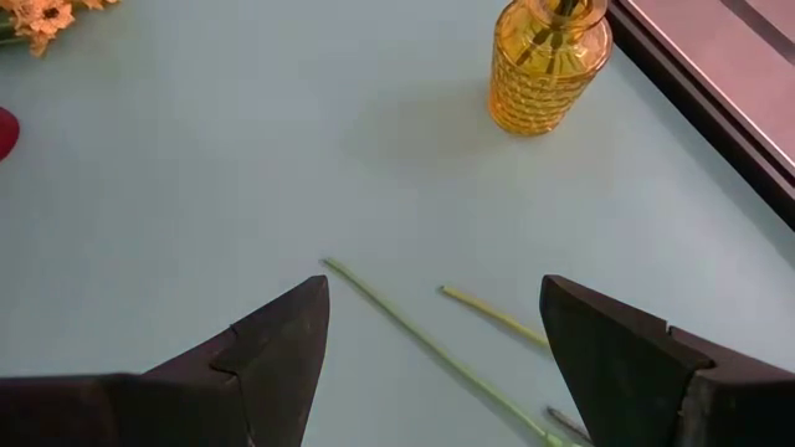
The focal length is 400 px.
Is the yellow vase leftwards compared to the claw? (yes/no)
no

vertical distance from gripper axis to the yellow vase (tool frame) in millimetres? Roughly is fine. Leave out the unit. Count up as positive.
+59

How far forward is the yellow vase, measured from the fingertips along where the gripper points in millimetres? Roughly is fine. Leave out the unit.
163

